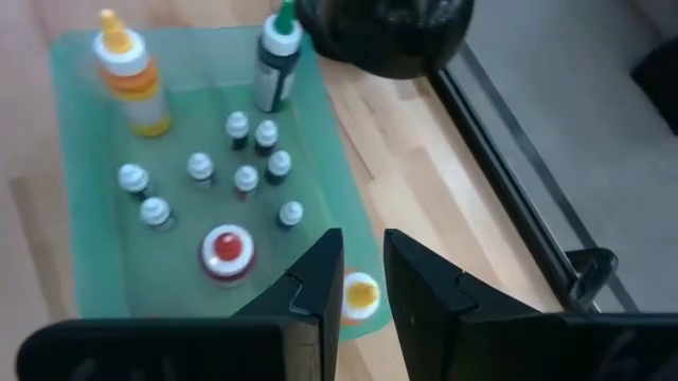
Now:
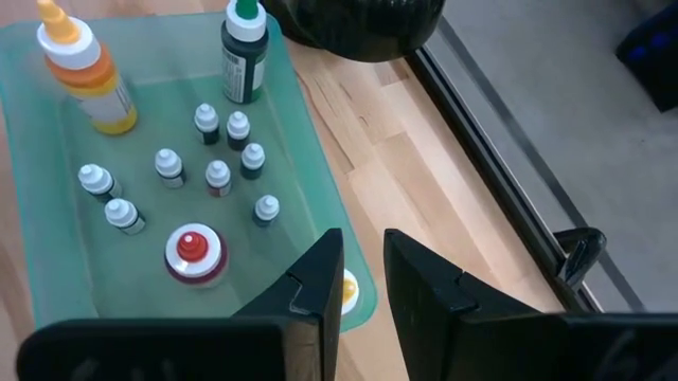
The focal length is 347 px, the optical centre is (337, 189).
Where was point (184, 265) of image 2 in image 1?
[219, 263]
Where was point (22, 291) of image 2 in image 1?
[61, 280]
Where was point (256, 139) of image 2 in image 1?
[283, 147]
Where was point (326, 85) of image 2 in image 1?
[350, 97]
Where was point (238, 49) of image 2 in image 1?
[272, 62]
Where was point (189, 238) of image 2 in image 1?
[226, 238]
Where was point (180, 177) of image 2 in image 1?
[210, 180]
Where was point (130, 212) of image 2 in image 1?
[164, 211]
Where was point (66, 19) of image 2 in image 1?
[122, 30]
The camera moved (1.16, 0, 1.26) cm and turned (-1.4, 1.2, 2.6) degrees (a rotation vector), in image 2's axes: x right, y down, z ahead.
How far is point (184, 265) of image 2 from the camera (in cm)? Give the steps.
Same point in image 1: (219, 263)
Lens distortion: small
Corrected for the turn = (219, 263) rotated by (1.4, -1.2, -2.6) degrees = (215, 260)
Disparity in x = 215 − 184 = 31 px
Pixels from centre = 215 − 337 = -122 px
Depth = (focal length × move right − pixels from centre × move ahead) ÷ disparity = (347 × 1.16 − (-122) × 1.26) ÷ 31 = (402.52 − (-153.72)) ÷ 31 = 556.24 ÷ 31 = 17.9 cm
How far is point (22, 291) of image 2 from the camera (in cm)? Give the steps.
Same point in image 1: (61, 280)
Lens distortion: small
Corrected for the turn = (61, 280) rotated by (1.4, -1.2, -2.6) degrees = (55, 285)
Disparity in x = 55 − 22 = 33 px
Pixels from centre = 55 − 337 = -282 px
Depth = (focal length × move right − pixels from centre × move ahead) ÷ disparity = (347 × 1.16 − (-282) × 1.26) ÷ 33 = (402.52 − (-355.32)) ÷ 33 = 757.84 ÷ 33 = 23.0 cm
